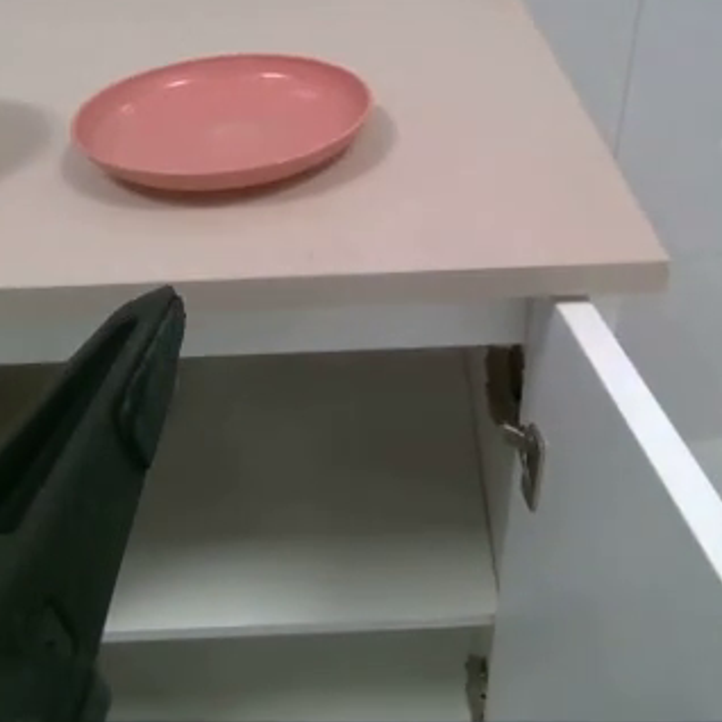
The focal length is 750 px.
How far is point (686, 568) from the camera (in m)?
0.254
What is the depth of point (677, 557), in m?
0.259
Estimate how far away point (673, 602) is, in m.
0.265
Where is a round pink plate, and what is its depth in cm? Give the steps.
Position in the image: (219, 123)
Edge pixels: (73, 122), (362, 122)
Apparent size = 362 - 73 = 289 px
True size ≈ 16.4 cm
Distance from the camera = focal length × true size / apparent size = 750 × 16.4 / 289 = 42.6 cm
